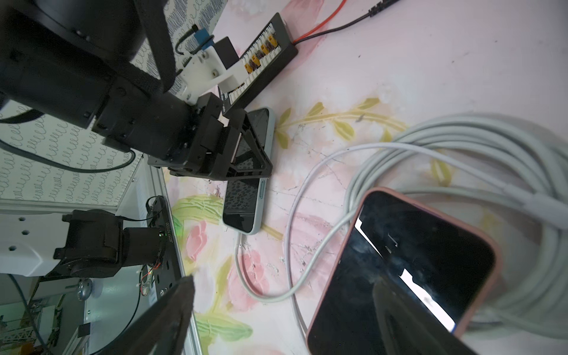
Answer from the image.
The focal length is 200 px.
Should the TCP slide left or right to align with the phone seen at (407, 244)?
right
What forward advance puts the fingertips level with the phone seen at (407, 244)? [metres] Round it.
0.03 m
